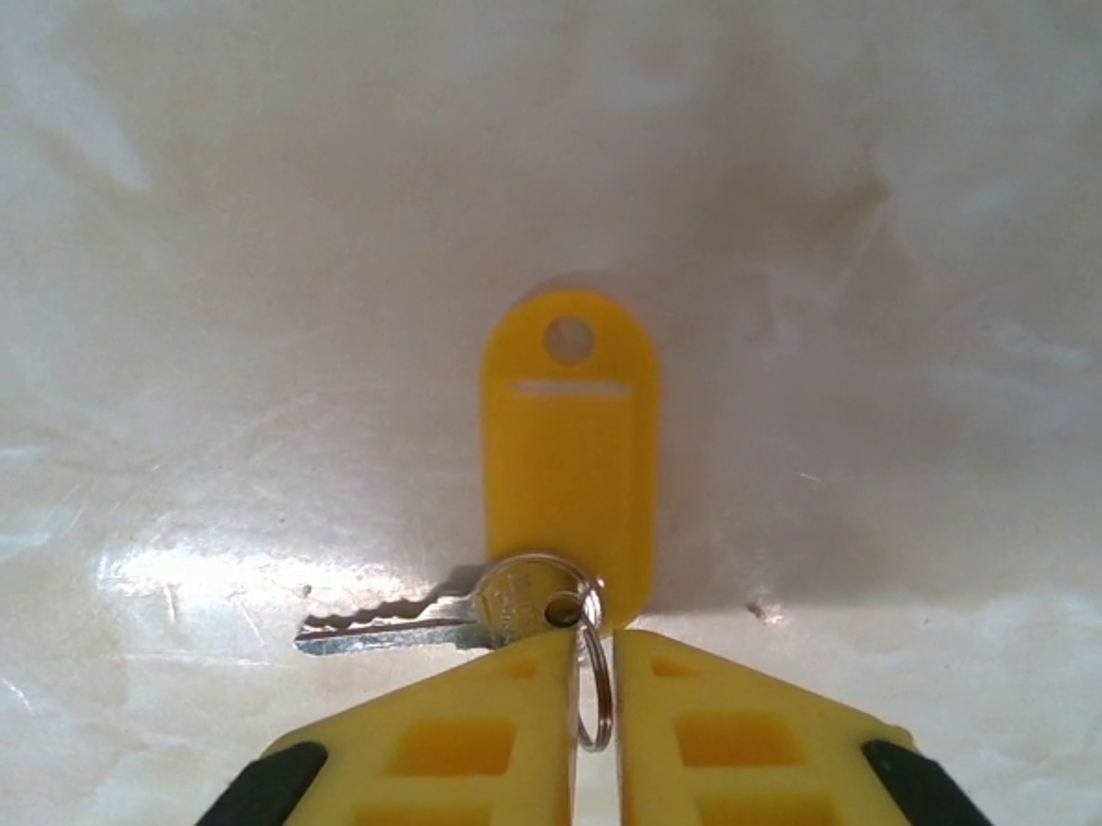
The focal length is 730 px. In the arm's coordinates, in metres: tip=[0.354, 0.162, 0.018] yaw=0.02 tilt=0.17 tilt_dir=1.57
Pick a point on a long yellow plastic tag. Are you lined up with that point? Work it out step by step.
Long yellow plastic tag: pixel (567, 436)
Going straight down, the gripper lands at: (597, 633)
Gap right in the picture ~ -0.004 m
Gap up in the picture ~ 0.029 m
Picture right, in the arm's axes = (cos(yaw), sin(yaw)) = (cos(0.02), sin(0.02)) = (1.000, 0.020)
Picture up, in the arm's axes = (-sin(yaw), cos(yaw)) = (-0.020, 1.000)
Move = gap right * picture right + gap up * picture up = -0.004 * (1.000, 0.020) + 0.029 * (-0.020, 1.000) = (-0.005, 0.029) m
New position = tip + move = (0.354, 0.162) + (-0.005, 0.029) = (0.349, 0.191) m
Length of the move = sqrt((-0.005)**2 + 0.029**2) = 0.029 m
Lined up (within 0.02 m)? 0.029 >= 0.02, so no
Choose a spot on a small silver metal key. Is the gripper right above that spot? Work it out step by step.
Small silver metal key: pixel (400, 628)
Going straight down, the gripper lands at: (597, 633)
Gap right in the picture ~ -0.028 m
Gap up in the picture ~ 0.000 m
Picture right, in the arm's axes = (cos(yaw), sin(yaw)) = (cos(0.02), sin(0.02)) = (1.000, 0.020)
Picture up, in the arm's axes = (-sin(yaw), cos(yaw)) = (-0.020, 1.000)
Move = gap right * picture right + gap up * picture up = -0.028 * (1.000, 0.020) + 0.000 * (-0.020, 1.000) = (-0.028, -0.001) m
New position = tip + move = (0.354, 0.162) + (-0.028, -0.001) = (0.326, 0.161) m
Length of the move = sqrt((-0.028)**2 + (-0.001)**2) = 0.028 m
Lined up (within 0.02 m)? 0.028 >= 0.02, so no
